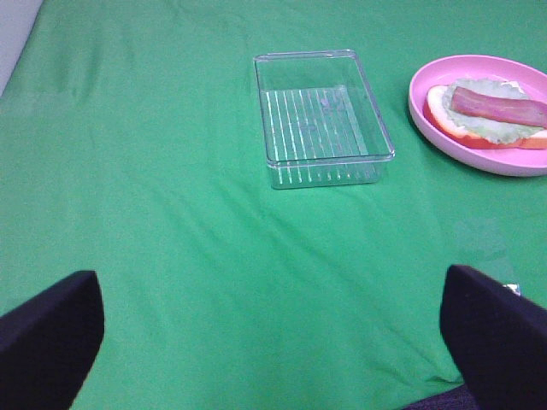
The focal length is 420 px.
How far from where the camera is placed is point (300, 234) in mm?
424

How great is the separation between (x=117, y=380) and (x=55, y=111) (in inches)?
13.70

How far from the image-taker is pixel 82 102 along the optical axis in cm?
54.3

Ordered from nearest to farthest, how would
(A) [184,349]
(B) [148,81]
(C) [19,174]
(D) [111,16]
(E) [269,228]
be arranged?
(A) [184,349] → (E) [269,228] → (C) [19,174] → (B) [148,81] → (D) [111,16]

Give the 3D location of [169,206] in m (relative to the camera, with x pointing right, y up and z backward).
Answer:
(-0.107, -0.021, -0.443)

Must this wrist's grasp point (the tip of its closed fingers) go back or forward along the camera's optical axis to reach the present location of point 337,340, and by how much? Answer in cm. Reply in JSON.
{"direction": "forward", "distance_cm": 23.7}

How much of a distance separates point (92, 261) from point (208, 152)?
17.3cm

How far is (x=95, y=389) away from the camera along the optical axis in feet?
1.083

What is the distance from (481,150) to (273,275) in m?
0.289

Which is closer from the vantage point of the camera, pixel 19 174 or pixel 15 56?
pixel 19 174

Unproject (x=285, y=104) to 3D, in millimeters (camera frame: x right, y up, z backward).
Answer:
(18, 107, -552)

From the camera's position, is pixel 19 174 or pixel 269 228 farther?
pixel 19 174

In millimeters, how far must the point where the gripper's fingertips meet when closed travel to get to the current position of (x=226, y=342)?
257

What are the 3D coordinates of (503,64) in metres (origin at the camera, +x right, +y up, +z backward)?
(0.311, 0.163, -0.572)

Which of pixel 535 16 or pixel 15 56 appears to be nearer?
pixel 15 56

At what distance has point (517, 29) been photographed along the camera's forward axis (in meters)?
0.681

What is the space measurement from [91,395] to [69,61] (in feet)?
1.487

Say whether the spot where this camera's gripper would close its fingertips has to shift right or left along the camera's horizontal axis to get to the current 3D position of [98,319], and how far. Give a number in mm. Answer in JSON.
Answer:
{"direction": "left", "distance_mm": 48}

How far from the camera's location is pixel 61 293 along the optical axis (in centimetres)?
10.0

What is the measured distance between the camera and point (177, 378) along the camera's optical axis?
0.336 meters

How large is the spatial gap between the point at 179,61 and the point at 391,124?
0.308m

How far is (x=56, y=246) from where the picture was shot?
409mm

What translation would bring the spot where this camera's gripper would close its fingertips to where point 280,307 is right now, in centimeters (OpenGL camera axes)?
(0.8, -7.6, -25.4)

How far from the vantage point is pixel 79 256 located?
40.2cm

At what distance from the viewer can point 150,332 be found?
0.358 m

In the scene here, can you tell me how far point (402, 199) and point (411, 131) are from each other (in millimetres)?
110

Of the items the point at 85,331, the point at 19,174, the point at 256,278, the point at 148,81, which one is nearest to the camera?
the point at 85,331
